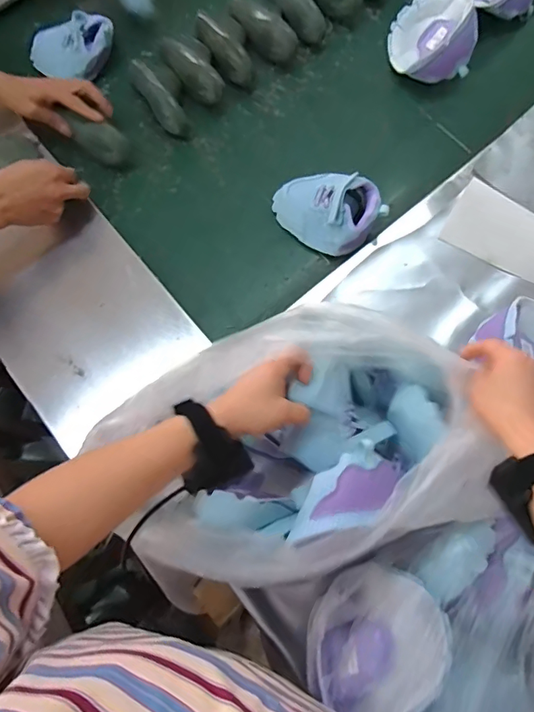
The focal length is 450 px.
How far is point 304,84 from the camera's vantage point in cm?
79.7

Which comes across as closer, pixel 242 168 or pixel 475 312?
pixel 475 312

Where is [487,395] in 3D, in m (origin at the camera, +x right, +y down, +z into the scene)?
(0.196, 0.035, 0.402)

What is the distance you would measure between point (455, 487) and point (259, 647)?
28.4 centimetres

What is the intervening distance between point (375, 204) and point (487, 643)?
533mm

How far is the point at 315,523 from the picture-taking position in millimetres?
389

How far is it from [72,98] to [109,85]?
0.401 feet

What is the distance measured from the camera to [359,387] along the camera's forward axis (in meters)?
0.560

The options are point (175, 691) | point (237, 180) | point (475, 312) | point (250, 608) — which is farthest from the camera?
point (237, 180)

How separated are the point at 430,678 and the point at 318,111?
79.8 centimetres

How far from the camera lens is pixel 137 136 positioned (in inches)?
29.81

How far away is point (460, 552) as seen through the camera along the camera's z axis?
43.1 cm

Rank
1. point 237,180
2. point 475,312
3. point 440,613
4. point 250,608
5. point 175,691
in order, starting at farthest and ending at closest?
point 237,180
point 475,312
point 250,608
point 440,613
point 175,691

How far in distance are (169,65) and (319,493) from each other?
0.771m

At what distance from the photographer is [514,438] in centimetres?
36.7

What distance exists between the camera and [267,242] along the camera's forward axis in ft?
2.342

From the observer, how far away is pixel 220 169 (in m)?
0.758

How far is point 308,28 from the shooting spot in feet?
2.594

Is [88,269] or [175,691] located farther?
[88,269]

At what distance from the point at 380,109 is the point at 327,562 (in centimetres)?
71.7

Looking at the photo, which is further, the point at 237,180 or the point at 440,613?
the point at 237,180

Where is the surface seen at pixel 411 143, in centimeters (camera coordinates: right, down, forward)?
(23.6, -34.9, 74.2)

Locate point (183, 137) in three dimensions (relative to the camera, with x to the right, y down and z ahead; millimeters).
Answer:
(-144, -376, 779)
